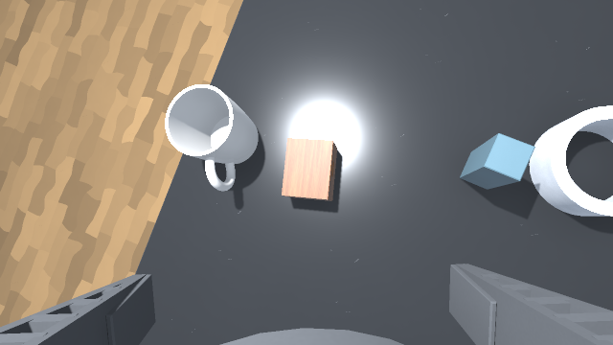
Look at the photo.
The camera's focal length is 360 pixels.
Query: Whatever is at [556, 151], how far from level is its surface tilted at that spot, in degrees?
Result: 1
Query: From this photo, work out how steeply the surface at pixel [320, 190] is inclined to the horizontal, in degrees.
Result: 0
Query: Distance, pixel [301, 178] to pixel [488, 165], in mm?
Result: 179
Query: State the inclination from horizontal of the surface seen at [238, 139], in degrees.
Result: 88
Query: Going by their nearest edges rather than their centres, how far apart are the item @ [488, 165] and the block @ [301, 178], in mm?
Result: 136
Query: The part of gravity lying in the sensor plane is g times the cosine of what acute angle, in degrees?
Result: 77
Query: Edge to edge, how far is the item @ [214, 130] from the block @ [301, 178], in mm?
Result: 44
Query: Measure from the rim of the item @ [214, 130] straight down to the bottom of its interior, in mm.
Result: 86
